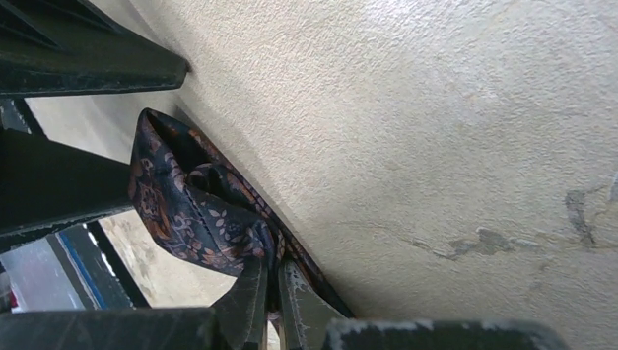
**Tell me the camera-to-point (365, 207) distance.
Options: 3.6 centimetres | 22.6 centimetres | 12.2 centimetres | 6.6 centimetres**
12.2 centimetres

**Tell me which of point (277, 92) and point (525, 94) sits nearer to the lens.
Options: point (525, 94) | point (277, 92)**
point (525, 94)

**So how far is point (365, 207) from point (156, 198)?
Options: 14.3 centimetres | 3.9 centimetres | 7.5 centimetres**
7.5 centimetres

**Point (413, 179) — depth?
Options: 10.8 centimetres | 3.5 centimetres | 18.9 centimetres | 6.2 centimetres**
10.8 centimetres

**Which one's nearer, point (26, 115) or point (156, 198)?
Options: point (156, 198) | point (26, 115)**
point (156, 198)

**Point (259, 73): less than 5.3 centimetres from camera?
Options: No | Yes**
No

